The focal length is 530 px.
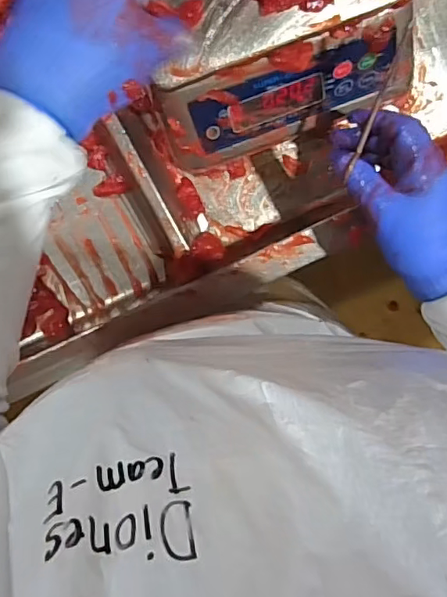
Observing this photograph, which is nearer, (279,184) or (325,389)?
(325,389)

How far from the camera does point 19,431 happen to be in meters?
0.241

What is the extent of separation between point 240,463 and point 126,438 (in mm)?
46

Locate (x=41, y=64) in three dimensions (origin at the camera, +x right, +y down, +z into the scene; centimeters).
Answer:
(-9.4, -12.1, 25.4)

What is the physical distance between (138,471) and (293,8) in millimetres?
339

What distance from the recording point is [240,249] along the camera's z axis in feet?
1.785

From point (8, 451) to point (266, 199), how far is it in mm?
372

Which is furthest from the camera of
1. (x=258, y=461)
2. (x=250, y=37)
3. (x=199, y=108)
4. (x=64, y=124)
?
(x=199, y=108)

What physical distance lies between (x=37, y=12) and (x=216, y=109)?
20.4cm

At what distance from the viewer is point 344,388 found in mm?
246

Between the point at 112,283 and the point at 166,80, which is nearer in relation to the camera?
the point at 166,80

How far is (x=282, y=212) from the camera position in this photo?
53.9cm

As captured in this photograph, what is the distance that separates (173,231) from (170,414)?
10.89 inches

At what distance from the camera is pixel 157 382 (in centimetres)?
25.0

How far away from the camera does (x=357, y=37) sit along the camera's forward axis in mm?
419

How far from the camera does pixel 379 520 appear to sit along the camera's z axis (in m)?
0.197

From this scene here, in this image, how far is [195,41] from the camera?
377 millimetres

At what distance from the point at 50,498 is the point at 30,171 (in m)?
0.154

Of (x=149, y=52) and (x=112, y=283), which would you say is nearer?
(x=149, y=52)

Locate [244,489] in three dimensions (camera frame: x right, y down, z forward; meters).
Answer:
(0.007, 0.066, 0.202)

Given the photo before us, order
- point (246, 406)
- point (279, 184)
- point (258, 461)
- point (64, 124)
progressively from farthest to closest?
point (279, 184), point (64, 124), point (246, 406), point (258, 461)

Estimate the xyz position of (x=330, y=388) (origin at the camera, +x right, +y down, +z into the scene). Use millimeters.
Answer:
(46, 38, 246)

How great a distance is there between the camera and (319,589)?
0.596 feet
